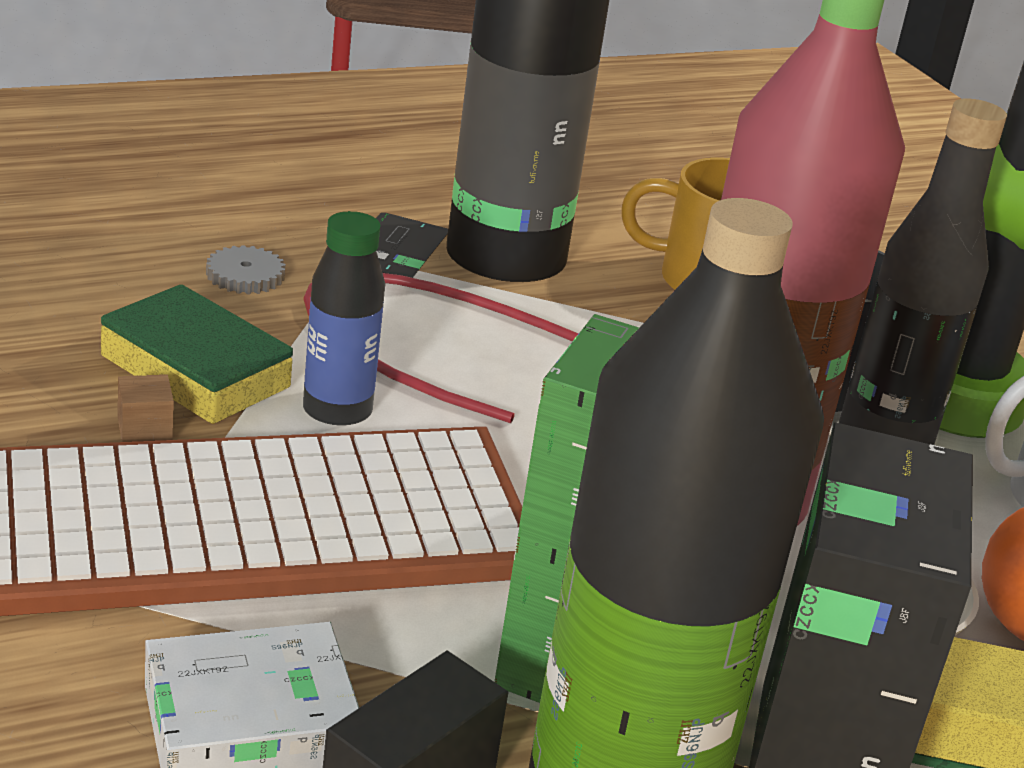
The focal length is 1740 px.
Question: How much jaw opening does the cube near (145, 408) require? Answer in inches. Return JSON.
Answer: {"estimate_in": 1.2}

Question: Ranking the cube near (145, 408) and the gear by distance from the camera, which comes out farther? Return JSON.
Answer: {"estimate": "gear"}

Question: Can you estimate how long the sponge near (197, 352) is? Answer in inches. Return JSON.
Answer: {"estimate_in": 4.3}

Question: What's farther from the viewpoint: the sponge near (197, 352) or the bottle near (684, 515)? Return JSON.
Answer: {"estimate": "sponge"}

